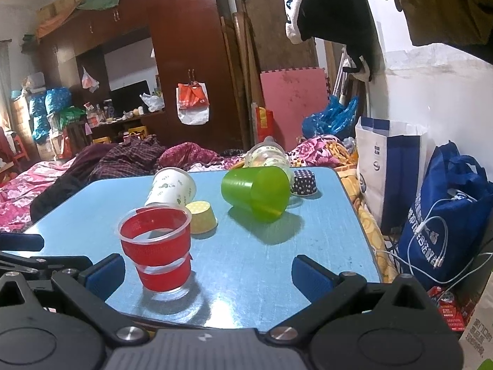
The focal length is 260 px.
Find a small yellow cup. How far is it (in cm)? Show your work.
Pixel: (201, 217)
Endpoints: (199, 200), (205, 233)
Size in the image = √((205 − 199)² + (233 − 200)²) = 34 px
Real size ≈ 4.5 cm
Depth = focal length × real size / size in the image = 260 × 4.5 / 34 = 34.4 cm
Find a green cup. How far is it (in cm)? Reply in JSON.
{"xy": [255, 191], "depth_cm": 32.0}
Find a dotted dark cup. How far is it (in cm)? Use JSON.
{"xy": [304, 181], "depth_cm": 38.7}
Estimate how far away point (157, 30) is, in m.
2.33
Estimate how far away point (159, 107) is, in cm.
282.0
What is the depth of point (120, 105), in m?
3.17
